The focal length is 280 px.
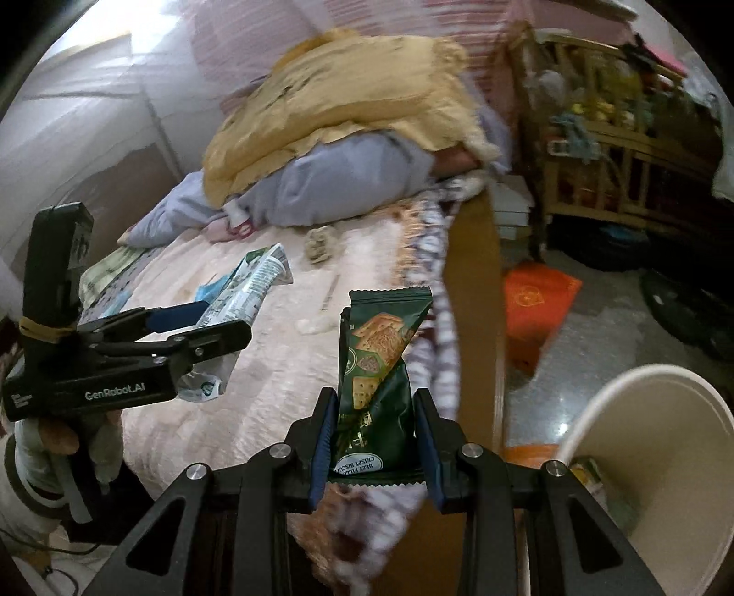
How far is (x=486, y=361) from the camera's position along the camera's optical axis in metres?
0.22

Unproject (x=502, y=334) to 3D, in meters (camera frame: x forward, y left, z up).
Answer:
(0.237, -0.120, -0.009)

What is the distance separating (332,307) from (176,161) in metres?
2.38

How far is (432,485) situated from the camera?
7.3 centimetres

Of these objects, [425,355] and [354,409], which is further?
[425,355]

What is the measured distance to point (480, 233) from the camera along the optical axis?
34.7 cm

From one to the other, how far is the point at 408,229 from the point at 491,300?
15.0cm

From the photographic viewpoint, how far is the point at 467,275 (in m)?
0.30

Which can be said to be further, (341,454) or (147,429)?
(147,429)

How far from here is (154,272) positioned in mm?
749

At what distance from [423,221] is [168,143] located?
2.42 m

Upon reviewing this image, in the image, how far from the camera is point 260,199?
20.63 inches

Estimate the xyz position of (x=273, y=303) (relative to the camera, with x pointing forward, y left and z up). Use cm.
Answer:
(37.8, 13.3, 3.0)

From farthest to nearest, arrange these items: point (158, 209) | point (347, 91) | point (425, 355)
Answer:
1. point (158, 209)
2. point (347, 91)
3. point (425, 355)

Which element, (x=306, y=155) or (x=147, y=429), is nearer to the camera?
(x=147, y=429)

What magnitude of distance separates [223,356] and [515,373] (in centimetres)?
71.3

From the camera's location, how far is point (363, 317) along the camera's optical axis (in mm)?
125

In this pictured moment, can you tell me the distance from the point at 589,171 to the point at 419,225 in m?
0.76

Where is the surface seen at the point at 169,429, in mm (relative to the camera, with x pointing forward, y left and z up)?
(262, 240, -126)

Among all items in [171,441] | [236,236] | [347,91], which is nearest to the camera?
[171,441]

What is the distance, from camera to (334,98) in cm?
34.9

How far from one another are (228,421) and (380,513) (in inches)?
6.72

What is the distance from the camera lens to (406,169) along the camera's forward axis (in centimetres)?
37.3
